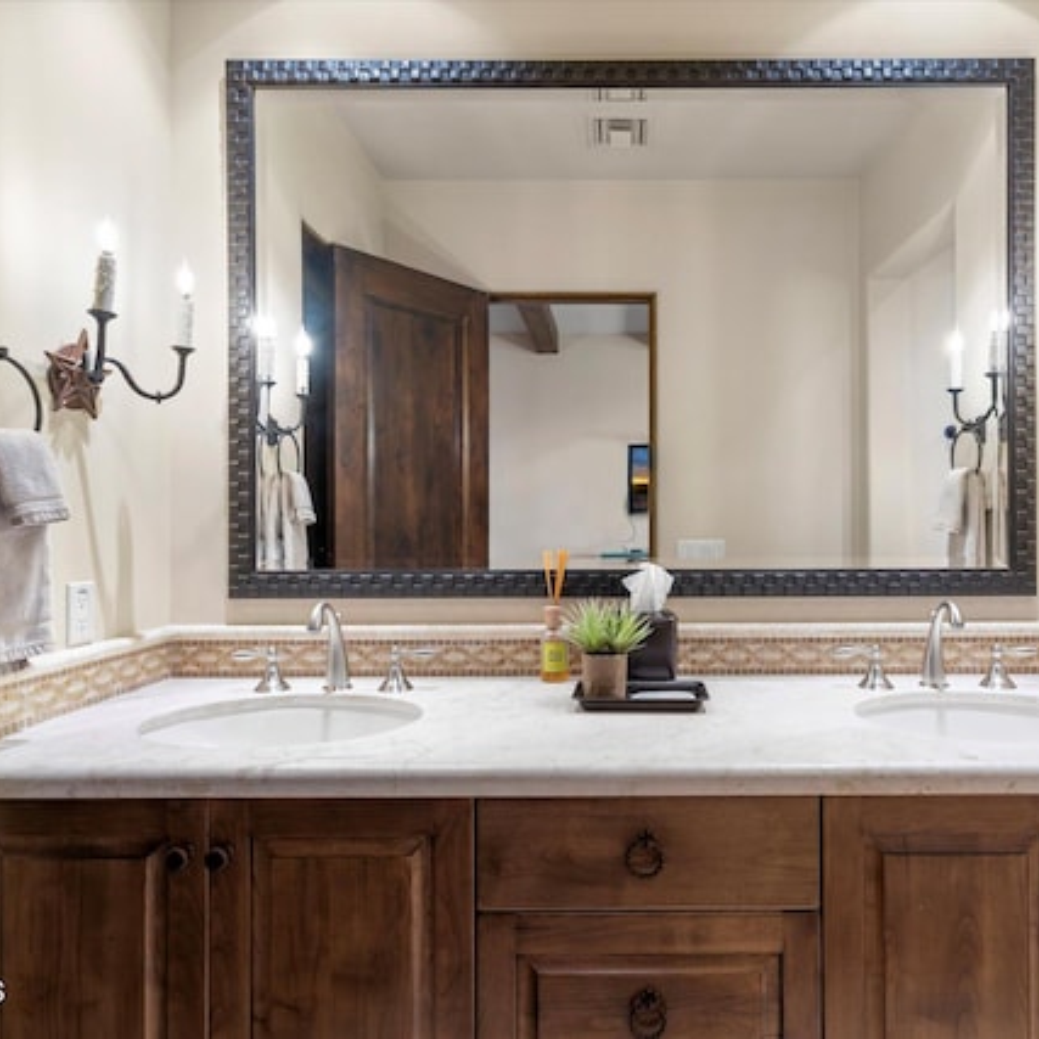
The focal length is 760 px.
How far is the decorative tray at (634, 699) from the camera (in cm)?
144.1
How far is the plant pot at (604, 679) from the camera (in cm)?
144.9
